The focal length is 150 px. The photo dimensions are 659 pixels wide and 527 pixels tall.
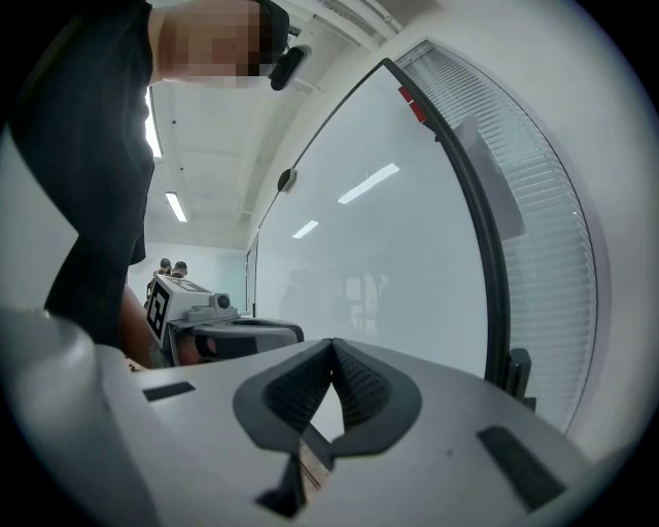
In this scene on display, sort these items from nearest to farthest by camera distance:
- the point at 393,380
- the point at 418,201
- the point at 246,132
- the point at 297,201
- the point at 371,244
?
1. the point at 393,380
2. the point at 418,201
3. the point at 371,244
4. the point at 297,201
5. the point at 246,132

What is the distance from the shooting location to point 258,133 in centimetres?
172.0

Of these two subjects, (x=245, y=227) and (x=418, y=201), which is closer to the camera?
(x=418, y=201)

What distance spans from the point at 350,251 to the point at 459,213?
0.581 ft

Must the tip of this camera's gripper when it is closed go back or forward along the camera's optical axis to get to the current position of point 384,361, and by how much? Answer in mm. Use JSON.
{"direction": "back", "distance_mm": 39}

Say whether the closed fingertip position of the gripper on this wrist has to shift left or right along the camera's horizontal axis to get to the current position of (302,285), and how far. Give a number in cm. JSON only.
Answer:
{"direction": "left", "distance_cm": 7.4}

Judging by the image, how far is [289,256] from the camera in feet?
1.698

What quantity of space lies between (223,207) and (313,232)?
449.1 centimetres

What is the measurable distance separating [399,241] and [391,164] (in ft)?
0.400

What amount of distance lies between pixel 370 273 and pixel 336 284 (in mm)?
88

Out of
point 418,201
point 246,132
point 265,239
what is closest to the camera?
point 418,201

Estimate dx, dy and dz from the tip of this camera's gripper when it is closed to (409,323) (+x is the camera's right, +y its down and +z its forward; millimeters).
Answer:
(103, 21, 67)

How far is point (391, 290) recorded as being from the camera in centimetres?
20.0

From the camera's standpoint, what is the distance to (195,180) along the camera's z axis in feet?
7.986

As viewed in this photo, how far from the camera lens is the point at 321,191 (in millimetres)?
370

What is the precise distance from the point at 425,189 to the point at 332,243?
201 mm

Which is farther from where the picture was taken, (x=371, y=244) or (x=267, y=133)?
(x=267, y=133)

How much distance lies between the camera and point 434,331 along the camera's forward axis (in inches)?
5.74

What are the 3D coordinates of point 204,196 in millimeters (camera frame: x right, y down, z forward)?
(-3078, -1642, 2969)

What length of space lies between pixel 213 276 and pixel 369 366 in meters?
5.155

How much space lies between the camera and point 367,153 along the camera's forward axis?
0.808 feet

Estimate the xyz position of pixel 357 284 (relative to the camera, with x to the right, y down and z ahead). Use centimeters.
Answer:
(4.4, 3.5, 25.4)

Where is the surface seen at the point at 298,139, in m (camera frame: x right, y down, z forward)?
(-0.372, -1.391, 1.444)

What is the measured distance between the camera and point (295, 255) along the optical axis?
48.2cm

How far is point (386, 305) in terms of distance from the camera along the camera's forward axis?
0.205 metres

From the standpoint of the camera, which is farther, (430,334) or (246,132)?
(246,132)

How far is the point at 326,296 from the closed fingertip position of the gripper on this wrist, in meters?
0.218
